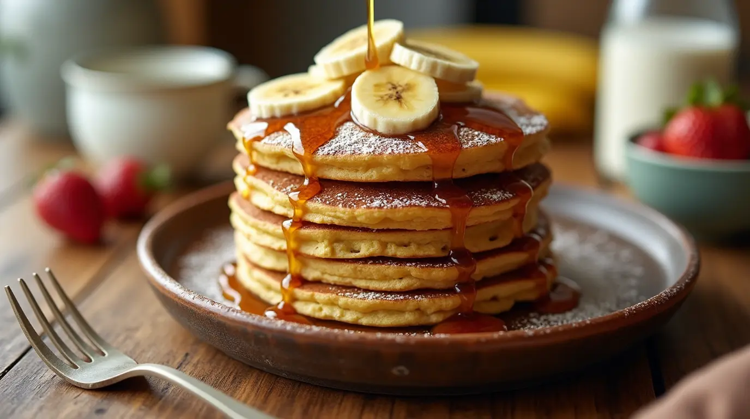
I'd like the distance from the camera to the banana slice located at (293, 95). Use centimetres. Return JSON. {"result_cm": 45.3}
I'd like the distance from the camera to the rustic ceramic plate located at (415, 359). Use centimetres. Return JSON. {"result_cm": 37.7}
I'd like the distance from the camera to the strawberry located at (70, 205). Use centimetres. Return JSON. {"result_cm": 54.9}
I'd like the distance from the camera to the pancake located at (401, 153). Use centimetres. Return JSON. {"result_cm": 41.3}
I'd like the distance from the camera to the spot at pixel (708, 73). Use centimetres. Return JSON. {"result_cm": 63.6}
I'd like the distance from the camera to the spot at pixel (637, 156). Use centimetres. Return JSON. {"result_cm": 56.3}
